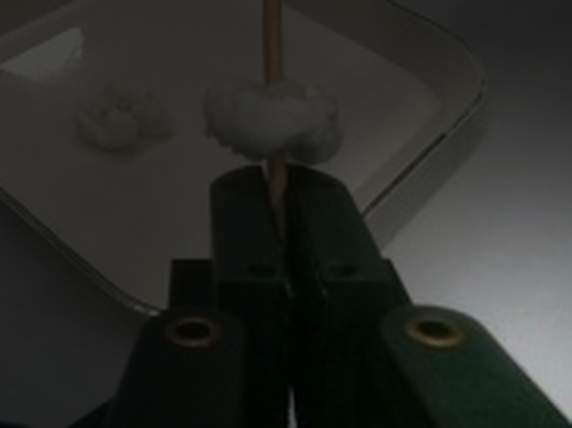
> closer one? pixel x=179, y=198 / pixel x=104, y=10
Pixel x=179, y=198.
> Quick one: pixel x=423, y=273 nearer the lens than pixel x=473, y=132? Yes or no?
Yes.
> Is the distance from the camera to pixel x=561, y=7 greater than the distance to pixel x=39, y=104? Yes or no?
Yes.
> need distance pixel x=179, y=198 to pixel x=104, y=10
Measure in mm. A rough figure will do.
Approx. 96 mm.
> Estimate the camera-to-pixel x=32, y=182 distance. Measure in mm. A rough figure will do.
Approx. 186 mm.
